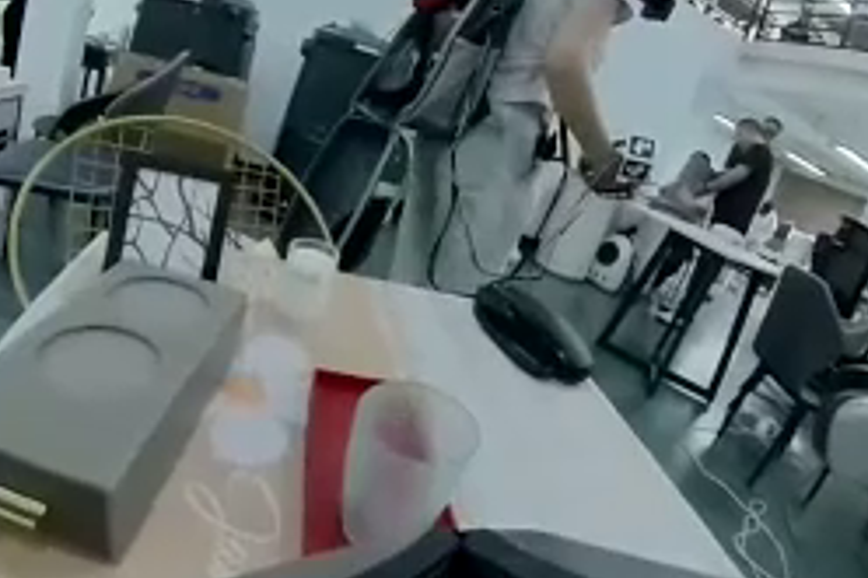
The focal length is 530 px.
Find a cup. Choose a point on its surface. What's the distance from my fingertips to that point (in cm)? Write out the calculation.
Where the fingertips would meet: pixel (489, 519), depth: about 11.0 cm
Cup: pixel (414, 439), depth: about 33.3 cm
Forward = object depth - fingertip depth = 33.3 - 11.0 = 22.3 cm
Right of the fingertips: about -3.3 cm
Down from the fingertips: about 5.2 cm
Total distance = sqrt(forward^2 + right^2 + down^2) = sqrt(22.3^2 + (-3.3)^2 + 5.2^2) = 23.1 cm
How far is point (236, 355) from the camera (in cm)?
46.3
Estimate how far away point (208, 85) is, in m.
2.09
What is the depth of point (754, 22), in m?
4.85
